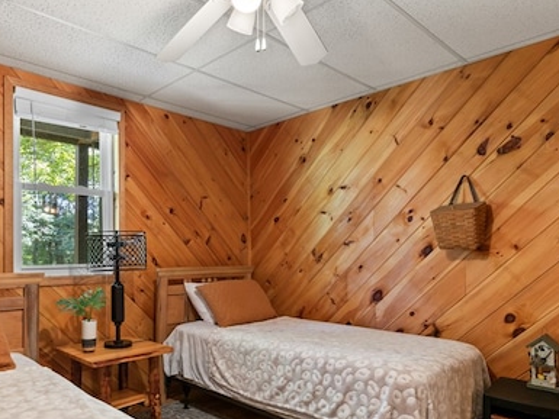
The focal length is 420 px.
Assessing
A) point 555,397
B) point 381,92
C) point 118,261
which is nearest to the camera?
point 555,397

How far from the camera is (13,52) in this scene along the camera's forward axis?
2367mm

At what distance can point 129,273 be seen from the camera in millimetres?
3065

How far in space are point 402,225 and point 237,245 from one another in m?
1.52

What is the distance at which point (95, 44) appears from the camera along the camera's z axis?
2.36 metres

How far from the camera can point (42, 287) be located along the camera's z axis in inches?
101

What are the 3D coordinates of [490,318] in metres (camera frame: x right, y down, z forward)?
(1.25, 0.68, 2.77)

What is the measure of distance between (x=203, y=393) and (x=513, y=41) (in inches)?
125

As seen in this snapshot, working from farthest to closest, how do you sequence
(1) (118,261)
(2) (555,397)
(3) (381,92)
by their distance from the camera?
(3) (381,92) > (1) (118,261) > (2) (555,397)

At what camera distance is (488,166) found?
113 inches

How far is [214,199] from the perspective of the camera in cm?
378

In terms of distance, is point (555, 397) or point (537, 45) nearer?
point (555, 397)

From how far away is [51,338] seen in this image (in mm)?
2551

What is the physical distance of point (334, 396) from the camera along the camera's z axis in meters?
2.23

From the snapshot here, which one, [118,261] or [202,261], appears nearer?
[118,261]

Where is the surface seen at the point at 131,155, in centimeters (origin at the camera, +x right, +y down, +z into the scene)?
(-117, -42, 318)

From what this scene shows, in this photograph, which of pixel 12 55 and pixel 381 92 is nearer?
pixel 12 55

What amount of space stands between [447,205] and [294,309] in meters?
1.50

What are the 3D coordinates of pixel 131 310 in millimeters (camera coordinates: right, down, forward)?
(-1149, 787, 3048)

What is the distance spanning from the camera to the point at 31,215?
261 cm

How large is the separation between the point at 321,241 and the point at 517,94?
1583mm

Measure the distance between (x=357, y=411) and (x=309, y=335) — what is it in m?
0.73

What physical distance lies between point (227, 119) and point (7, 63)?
1.83 meters
